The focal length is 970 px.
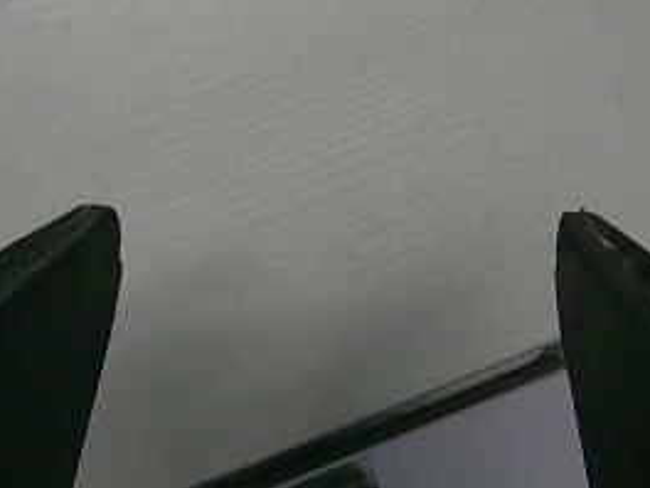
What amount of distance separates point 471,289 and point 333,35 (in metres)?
0.075

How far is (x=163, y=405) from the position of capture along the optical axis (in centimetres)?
25.3

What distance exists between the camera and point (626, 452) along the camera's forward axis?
0.109 metres

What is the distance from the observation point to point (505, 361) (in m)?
0.261

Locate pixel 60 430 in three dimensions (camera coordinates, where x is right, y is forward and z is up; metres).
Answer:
(-0.034, 0.129, -0.023)

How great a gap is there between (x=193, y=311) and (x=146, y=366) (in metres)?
0.018

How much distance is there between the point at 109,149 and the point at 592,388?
0.490ft

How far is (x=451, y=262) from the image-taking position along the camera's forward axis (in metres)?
0.254

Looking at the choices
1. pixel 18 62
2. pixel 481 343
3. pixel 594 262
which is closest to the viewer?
pixel 594 262

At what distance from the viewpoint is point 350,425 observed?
0.852 feet

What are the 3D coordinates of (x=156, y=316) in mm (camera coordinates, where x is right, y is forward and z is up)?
(-42, 248, -18)

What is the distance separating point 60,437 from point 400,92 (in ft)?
0.464

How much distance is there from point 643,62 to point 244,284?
0.392 ft

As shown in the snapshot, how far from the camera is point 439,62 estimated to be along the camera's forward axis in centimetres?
24.4

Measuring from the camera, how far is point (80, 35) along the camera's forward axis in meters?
0.233

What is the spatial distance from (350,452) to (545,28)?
0.121 m

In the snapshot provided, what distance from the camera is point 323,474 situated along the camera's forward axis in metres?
0.260

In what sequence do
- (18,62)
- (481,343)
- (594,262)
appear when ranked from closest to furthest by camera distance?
(594,262) < (18,62) < (481,343)

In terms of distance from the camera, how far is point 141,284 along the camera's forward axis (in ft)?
0.808

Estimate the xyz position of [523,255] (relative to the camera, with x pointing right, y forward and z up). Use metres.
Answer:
(0.052, 0.256, -0.003)

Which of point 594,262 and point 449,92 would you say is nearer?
point 594,262

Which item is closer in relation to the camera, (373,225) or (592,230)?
(592,230)
